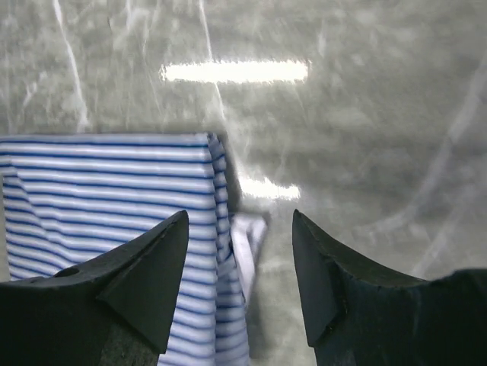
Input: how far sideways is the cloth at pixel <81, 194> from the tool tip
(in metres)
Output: 0.120 metres to the left.
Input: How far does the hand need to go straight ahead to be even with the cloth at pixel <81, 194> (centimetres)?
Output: 5.2 centimetres.
